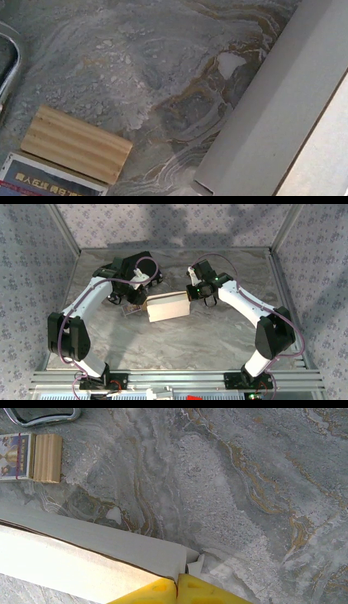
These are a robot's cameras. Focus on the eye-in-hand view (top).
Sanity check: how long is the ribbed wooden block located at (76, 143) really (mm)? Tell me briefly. Looks like 59 millimetres.
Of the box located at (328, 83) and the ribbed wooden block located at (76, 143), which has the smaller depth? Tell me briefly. The closer one is the box.
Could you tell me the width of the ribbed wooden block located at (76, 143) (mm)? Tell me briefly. 29 millimetres, roughly.
